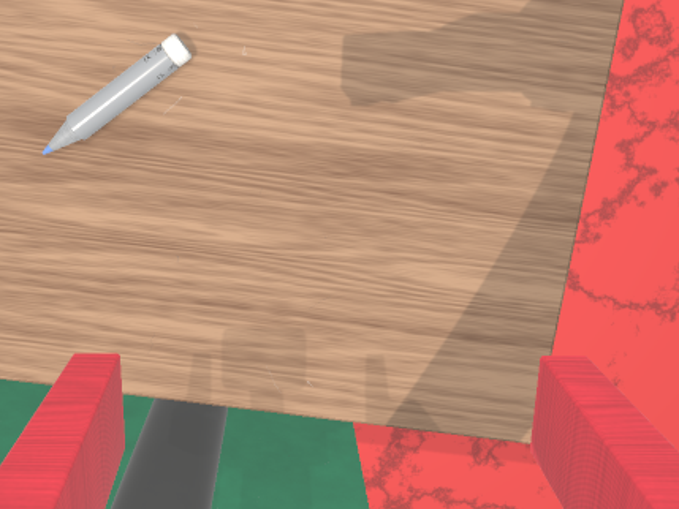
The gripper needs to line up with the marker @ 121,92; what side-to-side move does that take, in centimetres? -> Left by 8.6 cm
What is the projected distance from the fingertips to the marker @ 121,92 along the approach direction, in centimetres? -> 26.2 cm
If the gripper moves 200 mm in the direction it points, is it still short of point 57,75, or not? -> Yep
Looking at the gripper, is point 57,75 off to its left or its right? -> Left
